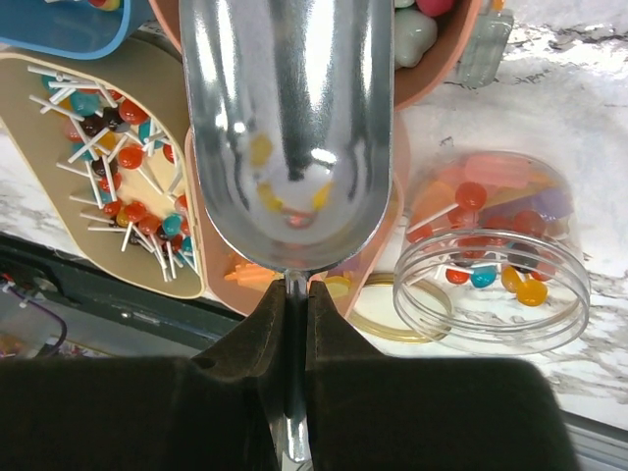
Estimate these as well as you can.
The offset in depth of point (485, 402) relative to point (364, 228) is -8.1 cm.
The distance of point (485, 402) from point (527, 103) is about 16.4 cm.
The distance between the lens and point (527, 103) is 16.0 cm.
